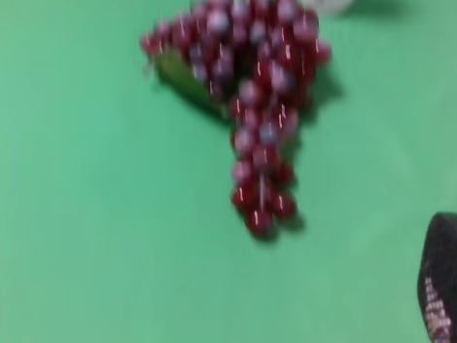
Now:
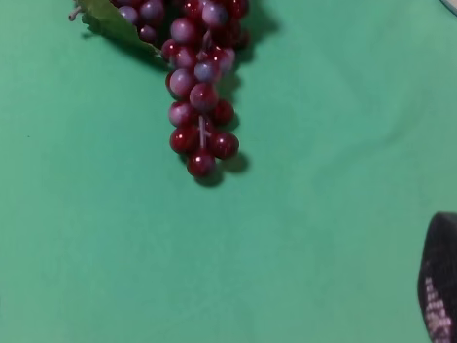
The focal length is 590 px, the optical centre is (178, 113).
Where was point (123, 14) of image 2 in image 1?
[196, 72]
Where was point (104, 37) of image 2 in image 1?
[173, 91]
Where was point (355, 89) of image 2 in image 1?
[415, 161]
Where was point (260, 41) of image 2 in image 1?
[323, 105]
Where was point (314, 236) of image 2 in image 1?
[365, 305]
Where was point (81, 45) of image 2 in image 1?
[150, 97]
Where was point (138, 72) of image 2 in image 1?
[205, 127]
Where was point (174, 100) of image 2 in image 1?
[237, 159]
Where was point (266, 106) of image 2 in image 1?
[326, 171]
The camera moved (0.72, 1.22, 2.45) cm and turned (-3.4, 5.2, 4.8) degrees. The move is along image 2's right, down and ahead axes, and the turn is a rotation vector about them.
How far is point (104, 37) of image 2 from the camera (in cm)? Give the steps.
In image 1: (173, 91)
Lens distortion: small
Without the rotation = (173, 91) rotated by (3.4, -5.2, -4.8) degrees = (116, 58)
Disparity in y = 58 - 37 = 21 px
Pixels from centre = 58 - 113 = -55 px
Depth = (focal length · move down - pixels from centre · move ahead) / disparity = (590 · 1.22 - (-55) · 2.45) / 21 = (719.8 - (-134.75)) / 21 = 854.55 / 21 = 40.7 cm
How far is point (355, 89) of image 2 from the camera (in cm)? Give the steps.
In image 1: (415, 161)
Lens distortion: small
Without the rotation = (415, 161) rotated by (3.4, -5.2, -4.8) degrees = (356, 108)
Disparity in y = 108 - 89 = 19 px
Pixels from centre = 108 - 113 = -5 px
Depth = (focal length · move down - pixels from centre · move ahead) / disparity = (590 · 1.22 - (-5) · 2.45) / 19 = (719.8 - (-12.25)) / 19 = 732.05 / 19 = 38.5 cm
